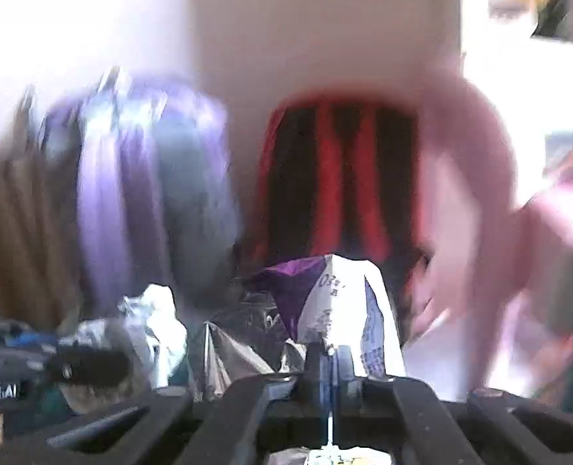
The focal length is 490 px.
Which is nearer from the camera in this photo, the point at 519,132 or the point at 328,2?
the point at 519,132

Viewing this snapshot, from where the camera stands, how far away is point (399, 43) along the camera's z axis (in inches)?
29.85

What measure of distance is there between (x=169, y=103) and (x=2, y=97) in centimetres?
49.8

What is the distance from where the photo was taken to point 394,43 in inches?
29.94

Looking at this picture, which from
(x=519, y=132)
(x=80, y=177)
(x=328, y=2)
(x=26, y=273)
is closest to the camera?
(x=519, y=132)

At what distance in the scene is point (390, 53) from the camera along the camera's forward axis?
30.24 inches

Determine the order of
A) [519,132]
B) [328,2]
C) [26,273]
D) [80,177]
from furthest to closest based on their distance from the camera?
[26,273]
[328,2]
[80,177]
[519,132]

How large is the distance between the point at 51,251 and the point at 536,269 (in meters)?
0.94

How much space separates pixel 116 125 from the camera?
2.221 ft

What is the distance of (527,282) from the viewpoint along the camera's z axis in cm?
35.1

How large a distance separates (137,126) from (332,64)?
33.6 centimetres

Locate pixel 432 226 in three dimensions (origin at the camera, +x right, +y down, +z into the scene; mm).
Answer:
(243, -11, 798)

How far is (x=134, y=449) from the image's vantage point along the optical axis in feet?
0.22

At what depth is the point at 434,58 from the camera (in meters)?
0.64

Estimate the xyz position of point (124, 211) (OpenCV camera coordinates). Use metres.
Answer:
(-0.239, -0.032, 0.696)

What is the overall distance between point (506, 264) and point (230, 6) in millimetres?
642

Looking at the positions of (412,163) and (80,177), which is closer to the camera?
(80,177)

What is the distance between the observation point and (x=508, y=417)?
75 mm

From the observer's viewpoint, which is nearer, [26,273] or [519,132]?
[519,132]

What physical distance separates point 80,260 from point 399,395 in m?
0.80

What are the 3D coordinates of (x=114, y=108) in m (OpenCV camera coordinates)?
(-0.252, -0.180, 0.672)

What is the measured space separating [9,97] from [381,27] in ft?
2.48

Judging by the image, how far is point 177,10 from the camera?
79.1 cm
